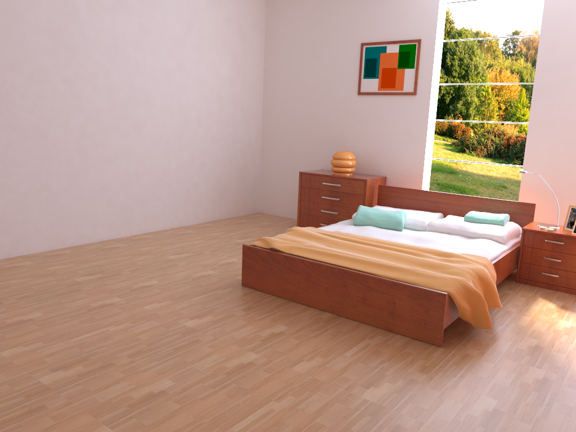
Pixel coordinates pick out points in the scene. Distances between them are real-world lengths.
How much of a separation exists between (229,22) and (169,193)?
6.45 ft

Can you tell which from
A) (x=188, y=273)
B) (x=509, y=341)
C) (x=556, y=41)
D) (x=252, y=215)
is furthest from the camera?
(x=252, y=215)

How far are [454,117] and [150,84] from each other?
398cm

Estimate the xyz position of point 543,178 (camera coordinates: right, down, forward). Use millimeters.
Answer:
(2177, -323, 4249)

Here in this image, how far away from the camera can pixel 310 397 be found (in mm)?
2105

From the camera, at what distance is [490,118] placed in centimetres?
639

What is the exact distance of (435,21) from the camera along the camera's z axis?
4.64m

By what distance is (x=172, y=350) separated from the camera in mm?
2471

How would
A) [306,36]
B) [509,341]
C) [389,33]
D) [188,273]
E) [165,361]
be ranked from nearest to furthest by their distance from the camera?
[165,361]
[509,341]
[188,273]
[389,33]
[306,36]

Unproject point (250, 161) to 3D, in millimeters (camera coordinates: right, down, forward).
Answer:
(-449, -651, 5983)

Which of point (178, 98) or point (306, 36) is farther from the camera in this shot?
point (306, 36)

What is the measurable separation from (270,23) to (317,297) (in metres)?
3.86

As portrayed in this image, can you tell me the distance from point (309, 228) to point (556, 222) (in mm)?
2147

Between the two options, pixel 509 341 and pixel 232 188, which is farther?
pixel 232 188

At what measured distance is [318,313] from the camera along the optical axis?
3041 mm

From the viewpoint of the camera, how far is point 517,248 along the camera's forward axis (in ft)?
12.4

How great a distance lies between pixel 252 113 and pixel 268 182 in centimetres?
85

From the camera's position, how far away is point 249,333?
271 cm

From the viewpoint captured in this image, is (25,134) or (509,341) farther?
(25,134)

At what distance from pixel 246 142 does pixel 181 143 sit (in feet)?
3.26

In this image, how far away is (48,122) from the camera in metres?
3.99

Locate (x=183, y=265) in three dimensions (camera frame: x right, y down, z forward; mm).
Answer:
(-820, 385, 3900)

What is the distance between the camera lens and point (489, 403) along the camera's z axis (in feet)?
6.96
